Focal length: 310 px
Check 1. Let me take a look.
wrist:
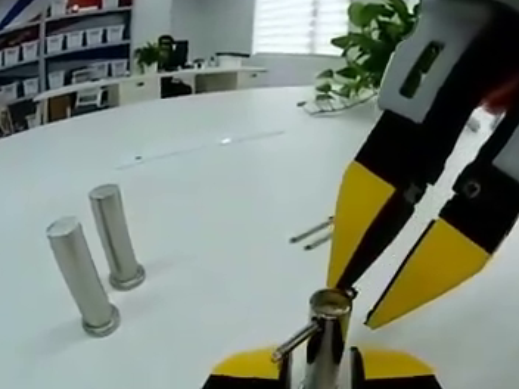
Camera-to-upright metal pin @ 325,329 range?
about 92 mm

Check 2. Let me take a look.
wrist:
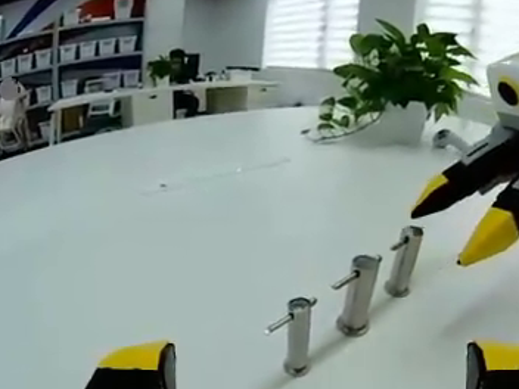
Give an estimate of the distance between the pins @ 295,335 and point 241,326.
about 72 mm

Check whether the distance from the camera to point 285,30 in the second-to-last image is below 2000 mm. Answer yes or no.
no

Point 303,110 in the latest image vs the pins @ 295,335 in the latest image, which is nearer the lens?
the pins @ 295,335 in the latest image

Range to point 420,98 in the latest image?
about 720 mm

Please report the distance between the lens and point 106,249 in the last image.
about 328 mm

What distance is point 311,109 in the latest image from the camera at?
about 1357 mm

